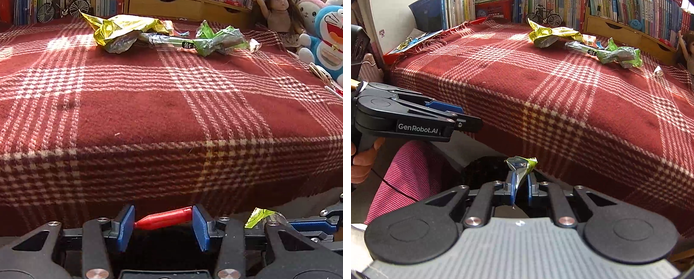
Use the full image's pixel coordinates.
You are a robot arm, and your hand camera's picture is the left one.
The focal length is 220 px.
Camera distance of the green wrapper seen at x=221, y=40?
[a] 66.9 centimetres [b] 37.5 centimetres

[b]

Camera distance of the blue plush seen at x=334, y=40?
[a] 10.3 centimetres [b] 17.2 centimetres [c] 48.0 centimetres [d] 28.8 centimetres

[c]

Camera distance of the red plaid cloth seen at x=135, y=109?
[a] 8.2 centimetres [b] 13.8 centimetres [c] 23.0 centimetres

[c]

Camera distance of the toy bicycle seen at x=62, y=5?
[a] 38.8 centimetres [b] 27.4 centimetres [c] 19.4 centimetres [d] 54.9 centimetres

[d]

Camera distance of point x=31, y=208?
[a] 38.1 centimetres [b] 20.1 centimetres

[b]

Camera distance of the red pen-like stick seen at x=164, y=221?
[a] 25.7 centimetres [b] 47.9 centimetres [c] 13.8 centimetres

[c]

